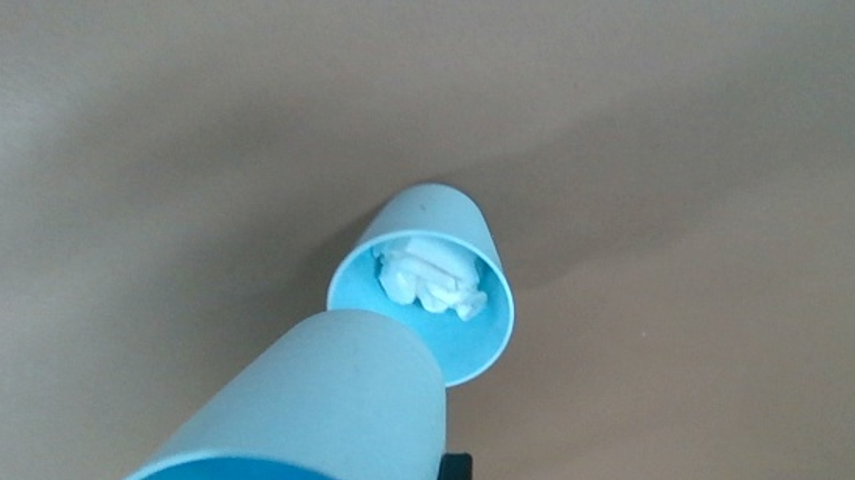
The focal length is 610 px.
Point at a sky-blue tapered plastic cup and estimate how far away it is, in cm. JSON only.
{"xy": [324, 440], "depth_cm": 12.8}
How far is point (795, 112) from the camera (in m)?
0.29
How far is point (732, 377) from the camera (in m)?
0.36
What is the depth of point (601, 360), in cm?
35.8
